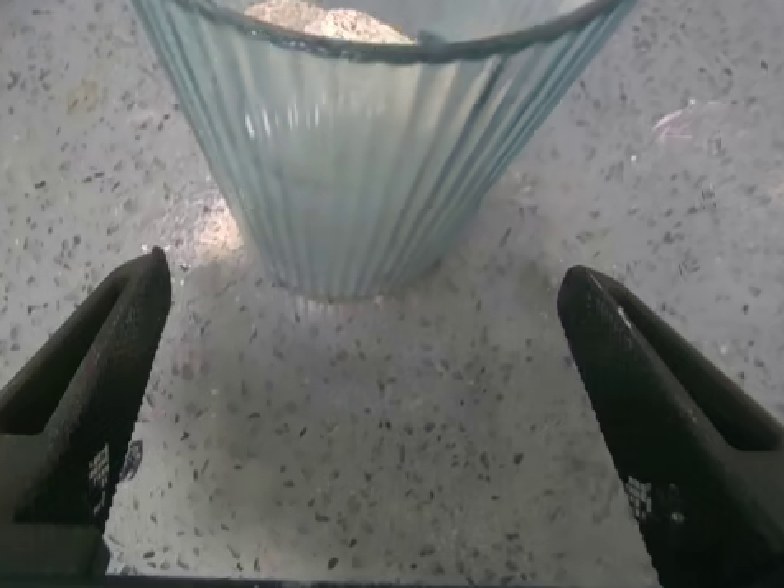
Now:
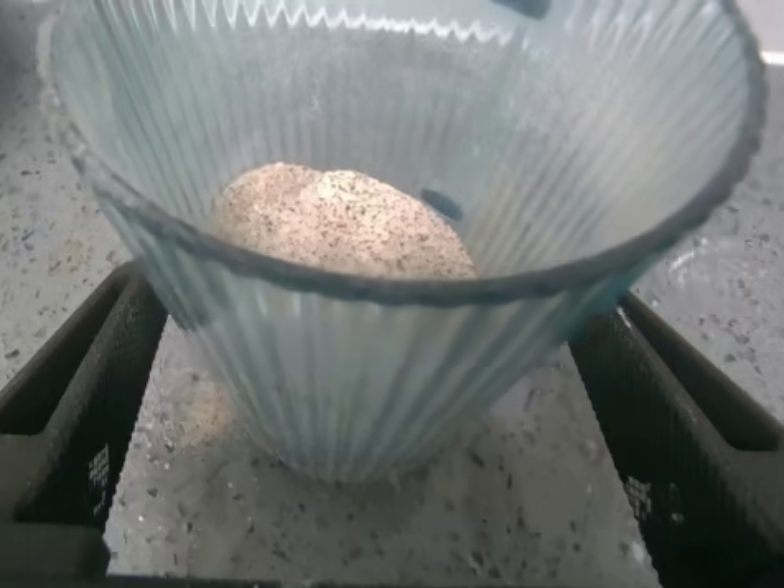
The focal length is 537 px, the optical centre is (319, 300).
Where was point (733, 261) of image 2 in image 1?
[716, 121]
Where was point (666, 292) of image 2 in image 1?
[647, 149]
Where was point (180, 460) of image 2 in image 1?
[193, 278]
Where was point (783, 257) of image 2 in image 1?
[765, 120]
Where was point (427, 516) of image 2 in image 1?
[405, 329]
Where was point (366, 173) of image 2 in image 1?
[368, 15]
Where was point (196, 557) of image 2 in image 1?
[209, 354]
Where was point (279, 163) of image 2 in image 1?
[285, 0]
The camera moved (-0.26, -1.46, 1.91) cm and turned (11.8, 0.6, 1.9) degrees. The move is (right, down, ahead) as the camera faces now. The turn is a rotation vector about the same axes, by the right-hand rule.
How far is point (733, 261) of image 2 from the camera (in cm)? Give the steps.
Match in image 1: (716, 121)
Lens distortion: small
With the camera's turn undone = (716, 121) rotated by (-11.8, -0.6, -1.9) degrees = (685, 226)
Disparity in x = 685 - 733 = -48 px
Pixels from centre = 685 - 319 = 366 px
Depth = (focal length * move right - pixels from centre * move ahead) / disparity = (537 * (-0.26) - 366 * 1.91) / (-48) = (-139.62 - 699.06) / (-48) = -838.68 / (-48) = 17.5 cm
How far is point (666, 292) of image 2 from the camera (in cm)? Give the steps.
Match in image 1: (647, 149)
Lens distortion: small
With the camera's turn undone = (647, 149) rotated by (-11.8, -0.6, -1.9) degrees = (624, 254)
Disparity in x = 624 - 666 = -42 px
Pixels from centre = 624 - 319 = 305 px
Depth = (focal length * move right - pixels from centre * move ahead) / disparity = (537 * (-0.26) - 305 * 1.91) / (-42) = (-139.62 - 582.55) / (-42) = -722.17 / (-42) = 17.2 cm
